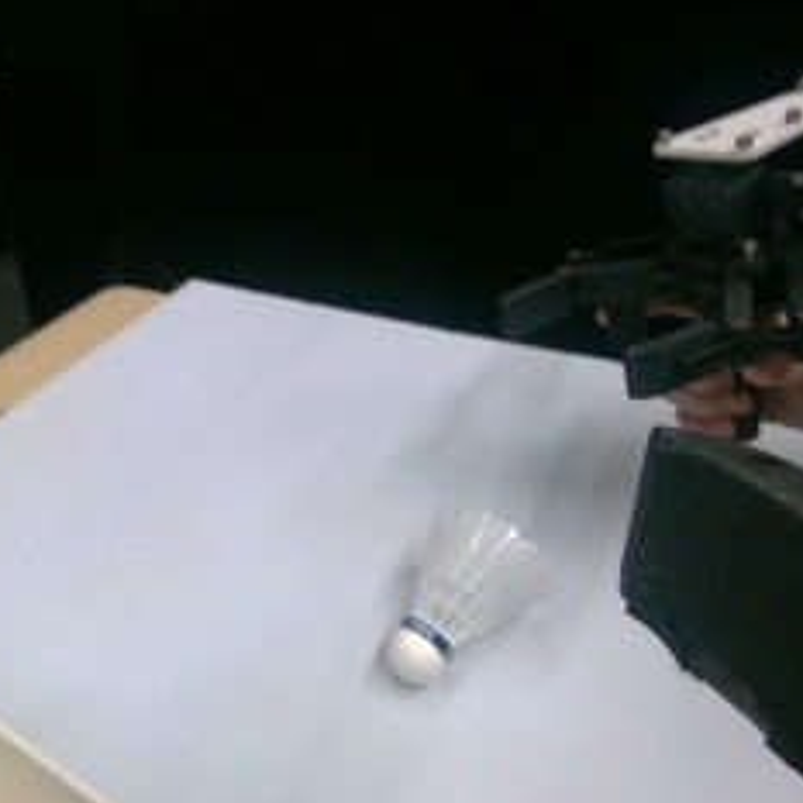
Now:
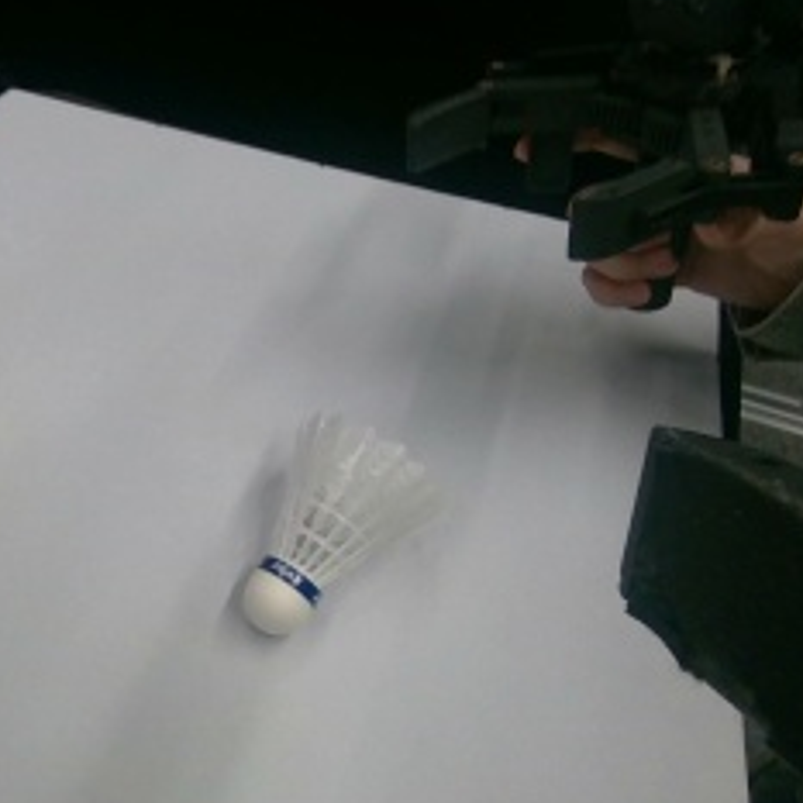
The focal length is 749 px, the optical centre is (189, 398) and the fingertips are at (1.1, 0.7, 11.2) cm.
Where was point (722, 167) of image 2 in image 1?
[746, 323]
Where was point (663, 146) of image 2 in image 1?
[713, 308]
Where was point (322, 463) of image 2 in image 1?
[449, 542]
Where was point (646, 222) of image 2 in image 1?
[688, 367]
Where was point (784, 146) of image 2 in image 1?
[794, 306]
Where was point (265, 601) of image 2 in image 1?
[405, 653]
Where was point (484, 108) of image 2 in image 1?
[564, 287]
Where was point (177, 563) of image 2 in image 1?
[330, 628]
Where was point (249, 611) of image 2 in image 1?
[392, 662]
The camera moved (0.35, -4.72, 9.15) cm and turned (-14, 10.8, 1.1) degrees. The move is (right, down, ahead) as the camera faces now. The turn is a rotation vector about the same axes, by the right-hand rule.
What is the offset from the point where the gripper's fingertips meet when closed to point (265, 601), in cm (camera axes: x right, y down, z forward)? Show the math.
In image 1: (405, 653)
Lens distortion: small
Without the rotation = (405, 653) rotated by (14, -10.8, -1.1) degrees = (254, 453)
Shift in y = 453 − 601 = -148 px
Pixels from centre = 453 − 398 = 55 px
Depth = (focal length × move down − pixels from centre × move ahead) / shift = (749 × (-4.72) − 55 × 9.15) / (-148) = (-3535.28 − 503.25) / (-148) = -4038.53 / (-148) = 27.3 cm
Right of the camera = (x − centre x) × depth / focal length = (265 − 189) × 27.3 / 749 = 2.8 cm
Down from the camera = (y − centre y) × depth / focal length = (601 − 398) × 27.3 / 749 = 7.4 cm
Offset = (right, down, depth) − fingertips = (2.8, 7.4, 27.3) − (1.1, 0.7, 11.2) = (1.7, 6.7, 16.1) cm
Between the fingers? no
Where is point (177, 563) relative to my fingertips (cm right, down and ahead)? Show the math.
In image 1: (330, 628)
Lens distortion: small
Without the rotation = (330, 628) rotated by (14, -10.8, -1.1) degrees = (186, 434)
Shift in y = 434 − 563 = -129 px
Pixels from centre = 434 − 398 = 36 px
Depth = (focal length × move down − pixels from centre × move ahead) / shift = (749 × (-4.72) − 36 × 9.15) / (-129) = (-3535.28 − 329.4) / (-129) = -3864.68 / (-129) = 30.0 cm
Right of the camera = (x − centre x) × depth / focal length = (177 − 189) × 30.0 / 749 = -0.5 cm
Down from the camera = (y − centre y) × depth / focal length = (563 − 398) × 30.0 / 749 = 6.6 cm
Offset = (right, down, depth) − fingertips = (-0.5, 6.6, 30.0) − (1.1, 0.7, 11.2) = (-1.6, 5.9, 18.8) cm
Between the fingers? no
